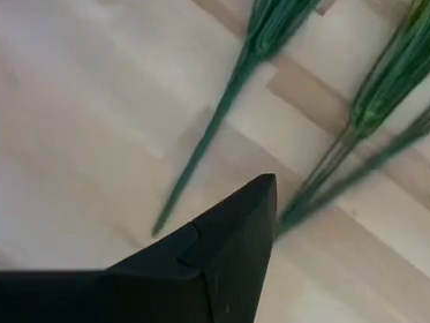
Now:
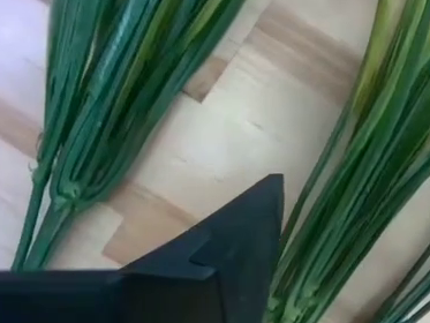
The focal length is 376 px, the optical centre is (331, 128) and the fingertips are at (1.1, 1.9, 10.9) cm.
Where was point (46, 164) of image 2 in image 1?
[253, 33]
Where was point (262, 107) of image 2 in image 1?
[352, 22]
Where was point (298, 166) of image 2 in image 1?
[370, 55]
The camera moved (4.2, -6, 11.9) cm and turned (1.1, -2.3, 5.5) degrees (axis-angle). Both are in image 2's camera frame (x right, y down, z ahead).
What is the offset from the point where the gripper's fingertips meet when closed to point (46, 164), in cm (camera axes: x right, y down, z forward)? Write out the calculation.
Match in image 1: (253, 33)
Lens distortion: small
Corrected for the turn = (253, 33) rotated by (-1.1, 2.3, -5.5) degrees = (261, 48)
Shift in x = 261 - 46 = 215 px
Pixels from centre = 261 - 331 = -70 px
Depth = (focal length · move right - pixels from centre · move ahead) / shift = (376 · 4.2 - (-70) · 11.9) / 215 = (1579.2 - (-833)) / 215 = 2412.2 / 215 = 11.2 cm
Right of the camera = (x - centre x) · depth / focal length = (46 - 331) · 11.2 / 376 = -8.5 cm
Down from the camera = (y - centre y) · depth / focal length = (164 - 128) · 11.2 / 376 = 1.1 cm
From the fingertips = (right, down, depth) - fingertips = (-8.5, 1.1, 11.2) - (1.1, 1.9, 10.9) = (-9.6, -0.8, 0.3) cm
If I closed now, would that point be between the fingertips? no
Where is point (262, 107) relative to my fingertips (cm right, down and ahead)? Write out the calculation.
Match in image 1: (352, 22)
Lens distortion: small
Corrected for the turn = (352, 22) rotated by (-1.1, 2.3, -5.5) degrees = (357, 27)
Shift in x = 357 - 262 = 95 px
Pixels from centre = 357 - 331 = 26 px
Depth = (focal length · move right - pixels from centre · move ahead) / shift = (376 · 4.2 - 26 · 11.9) / 95 = (1579.2 - 309.4) / 95 = 1269.8 / 95 = 13.4 cm
Right of the camera = (x - centre x) · depth / focal length = (262 - 331) · 13.4 / 376 = -2.5 cm
Down from the camera = (y - centre y) · depth / focal length = (107 - 128) · 13.4 / 376 = -0.7 cm
From the fingertips = (right, down, depth) - fingertips = (-2.5, -0.7, 13.4) - (1.1, 1.9, 10.9) = (-3.6, -2.6, 2.5) cm
If I closed now, would that point be between the fingertips? no
